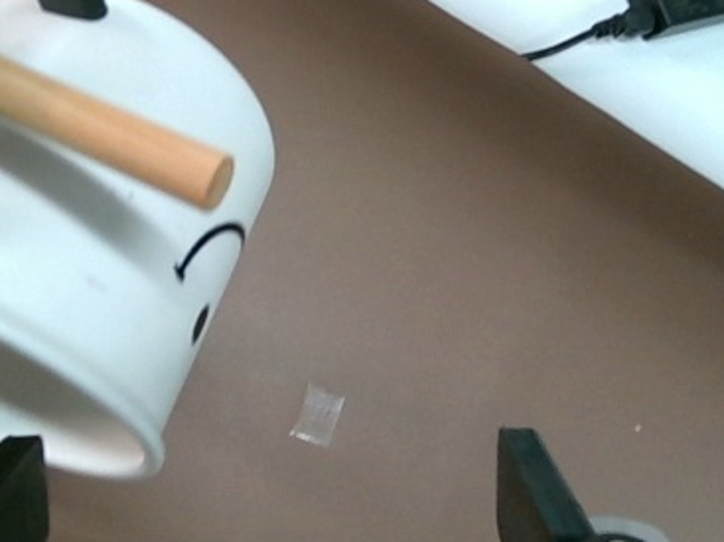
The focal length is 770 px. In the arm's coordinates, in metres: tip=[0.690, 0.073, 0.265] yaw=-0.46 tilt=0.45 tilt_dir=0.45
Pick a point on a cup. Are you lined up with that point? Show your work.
Cup: at (48, 314)
Where the gripper would land: (167, 399)
Error right in the image ≈ -0.047 m
Error up in the image ≈ 0.027 m
Image right, in the arm's axes = (cos(yaw), sin(yaw)) = (cos(-0.46), sin(-0.46)) = (0.896, -0.444)
Image up, in the arm's axes = (-sin(yaw), cos(yaw)) = (0.444, 0.896)
Move = error right · image right + error up · image up = -0.047 · (0.896, -0.444) + 0.027 · (0.444, 0.896) = (-0.030, 0.045) m
Goal = tip + move = (0.690, 0.073) + (-0.030, 0.045) = (0.660, 0.118) m
Distance to move = √((-0.030)² + 0.045²) = 0.054 m
Lined up (within 0.02 m)? 0.054 ≥ 0.02, so no
